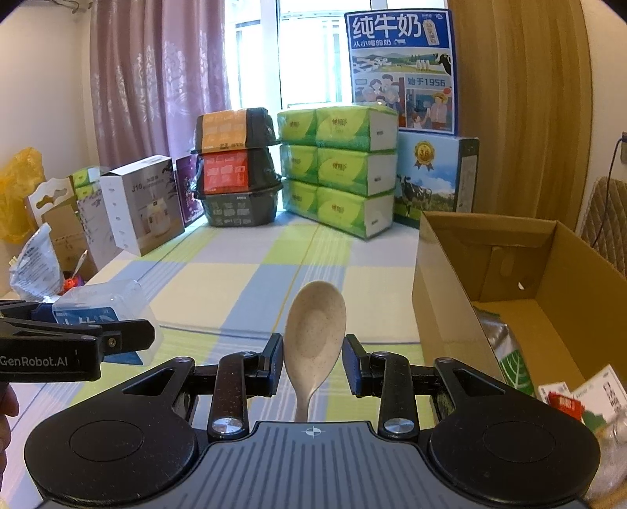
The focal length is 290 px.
The distance between the lens and the spot at pixel (202, 284) is 45.6 centimetres.
The distance separating the spot at pixel (133, 53) and the spot at pixel (202, 284) is roughly 169.4 centimetres.
Between the spot at pixel (481, 374) and the spot at pixel (373, 246), the one that lies farther from the camera is the spot at pixel (373, 246).
For the spot at pixel (384, 144) versus the spot at pixel (133, 53), the deeper object is the spot at pixel (133, 53).
The depth at the spot at pixel (453, 379) is 7.4 centimetres.
Measured from the camera, the spot at pixel (176, 106) is 131.0 centimetres away.
